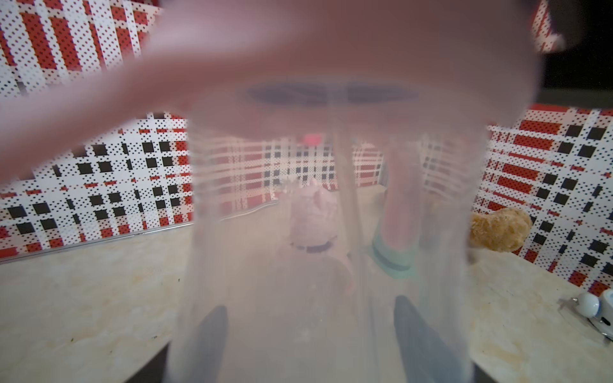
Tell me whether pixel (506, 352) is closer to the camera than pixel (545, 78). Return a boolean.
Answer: false
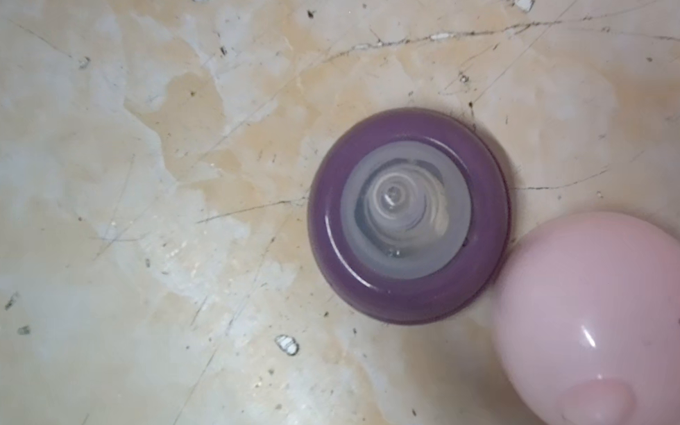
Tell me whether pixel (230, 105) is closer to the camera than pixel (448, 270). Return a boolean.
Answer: false
